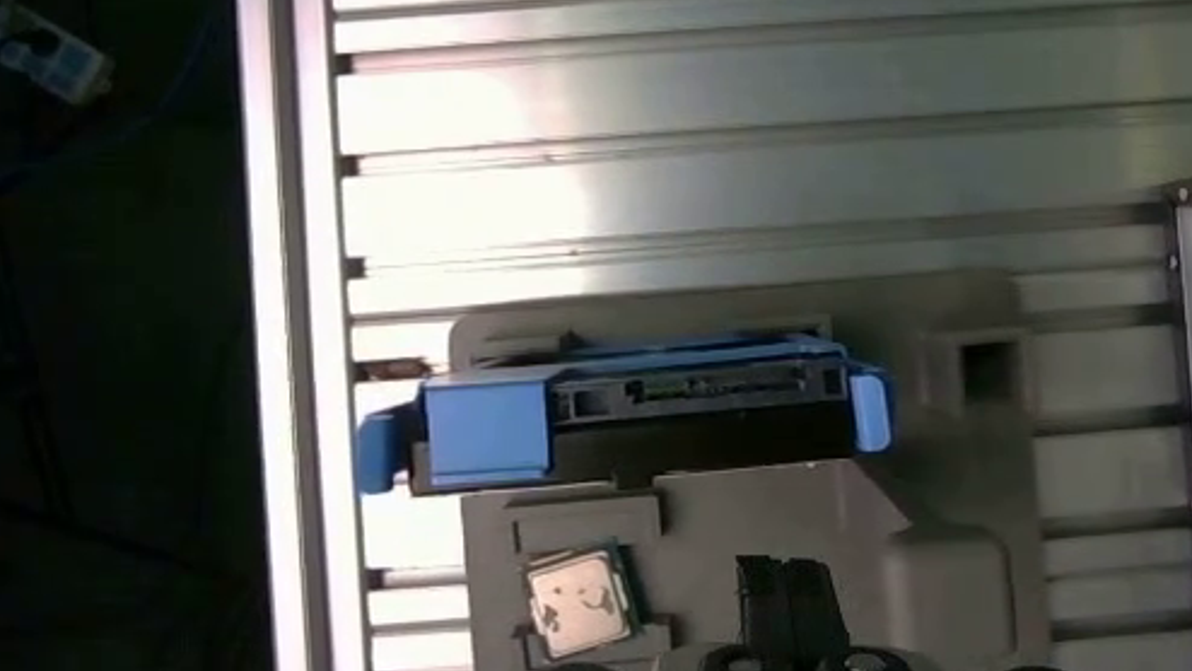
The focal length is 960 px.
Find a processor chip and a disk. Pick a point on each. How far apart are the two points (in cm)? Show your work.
Processor chip: at (580, 599), depth ≈ 34.5 cm
Disk: at (630, 411), depth ≈ 21.4 cm
Offset across the image ≈ 9.7 cm
Depth offset = 34.5 − 21.4 = 13.1 cm
Distance = √(offset across the image² + depth offset²) = √(9.7² + 13.1²) = 16.3 cm
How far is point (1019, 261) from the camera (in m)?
0.373
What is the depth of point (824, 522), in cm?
36.1
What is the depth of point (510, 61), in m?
0.373
